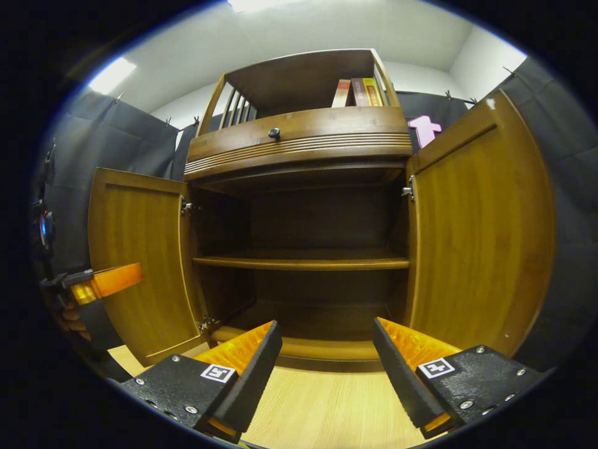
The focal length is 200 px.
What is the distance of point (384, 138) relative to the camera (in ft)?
1.160

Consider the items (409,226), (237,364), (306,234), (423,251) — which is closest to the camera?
(237,364)

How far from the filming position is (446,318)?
0.186 meters

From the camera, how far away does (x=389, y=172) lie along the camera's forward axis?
0.423 metres

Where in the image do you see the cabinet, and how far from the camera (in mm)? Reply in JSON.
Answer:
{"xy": [302, 206], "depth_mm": 784}

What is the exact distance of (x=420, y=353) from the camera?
74 millimetres

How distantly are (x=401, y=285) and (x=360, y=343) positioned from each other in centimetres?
23.2

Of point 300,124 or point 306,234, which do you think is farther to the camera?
point 306,234

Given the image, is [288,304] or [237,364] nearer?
[237,364]

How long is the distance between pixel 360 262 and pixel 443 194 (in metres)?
0.241

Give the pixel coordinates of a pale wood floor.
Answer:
[324, 411]

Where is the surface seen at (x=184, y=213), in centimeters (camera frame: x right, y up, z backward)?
(-32.4, 3.6, -49.6)

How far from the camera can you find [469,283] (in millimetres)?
152

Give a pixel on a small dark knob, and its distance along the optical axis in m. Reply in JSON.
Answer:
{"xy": [273, 132], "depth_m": 0.398}

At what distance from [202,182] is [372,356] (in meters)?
0.694

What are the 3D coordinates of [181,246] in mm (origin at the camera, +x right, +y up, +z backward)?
(-328, -66, -481)

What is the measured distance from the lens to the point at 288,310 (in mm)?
729

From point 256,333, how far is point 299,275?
2.232ft

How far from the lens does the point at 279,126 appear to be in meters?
0.421

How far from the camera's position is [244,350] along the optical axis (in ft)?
0.326
